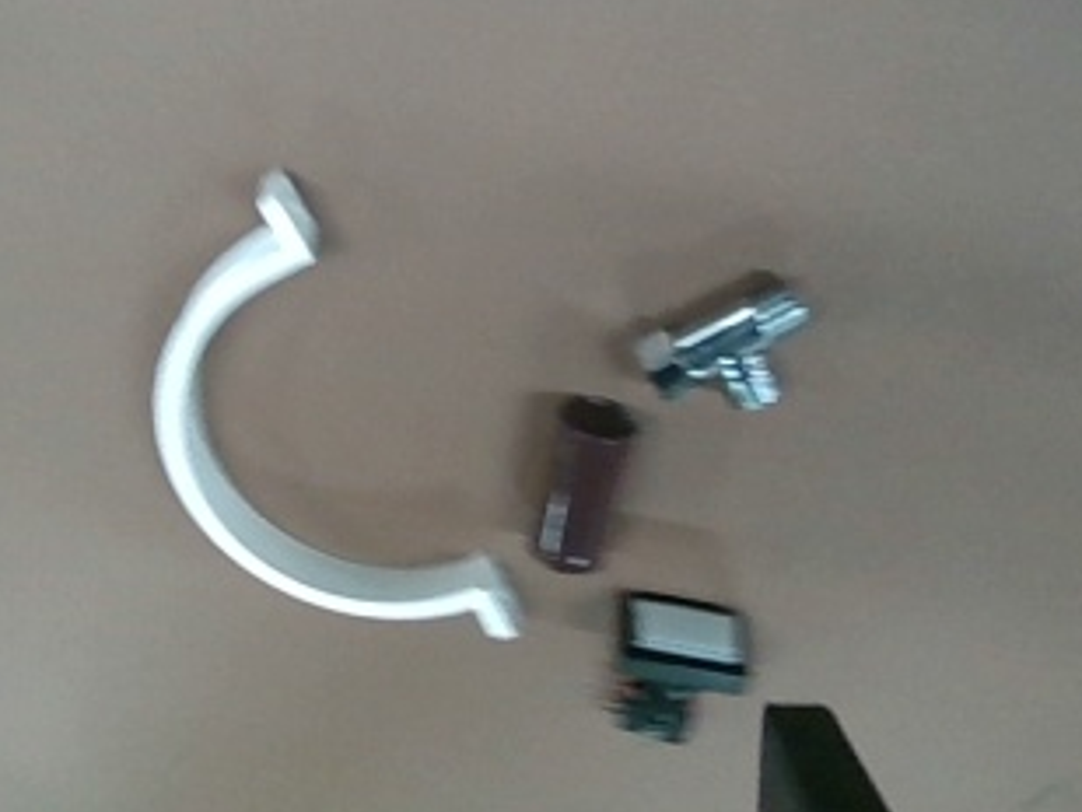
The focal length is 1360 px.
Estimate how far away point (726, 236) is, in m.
0.479
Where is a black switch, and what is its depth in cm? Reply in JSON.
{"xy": [681, 649], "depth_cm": 51.8}
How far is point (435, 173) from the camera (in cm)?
47.7
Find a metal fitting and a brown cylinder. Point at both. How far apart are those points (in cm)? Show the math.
Metal fitting: pixel (726, 344), depth ≈ 47.5 cm
Brown cylinder: pixel (579, 481), depth ≈ 49.2 cm
Offset in the image plane ≈ 7.1 cm
Depth offset = 49.2 − 47.5 = 1.7 cm
Total distance = √(offset in the image plane² + depth offset²) = √(7.1² + 1.7²) = 7.3 cm
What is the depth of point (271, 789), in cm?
59.6
